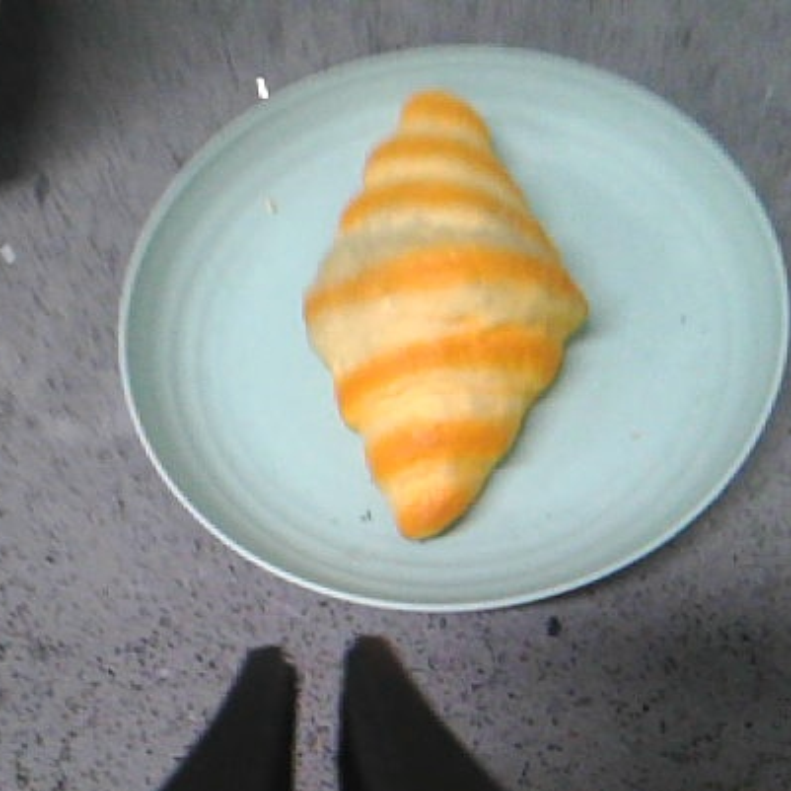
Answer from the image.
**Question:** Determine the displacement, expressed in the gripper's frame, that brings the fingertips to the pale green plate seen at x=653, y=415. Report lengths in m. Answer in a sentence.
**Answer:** Move the gripper 0.101 m right, 0.021 m down and 0.179 m forward.

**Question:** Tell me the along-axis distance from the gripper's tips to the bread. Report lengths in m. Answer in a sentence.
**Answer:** That'd be 0.168 m.

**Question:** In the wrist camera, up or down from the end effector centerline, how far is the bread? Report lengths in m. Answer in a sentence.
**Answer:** Offset is 0.016 m up.

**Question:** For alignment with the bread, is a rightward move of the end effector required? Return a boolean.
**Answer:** true

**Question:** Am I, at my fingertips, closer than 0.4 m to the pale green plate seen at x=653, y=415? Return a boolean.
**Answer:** true

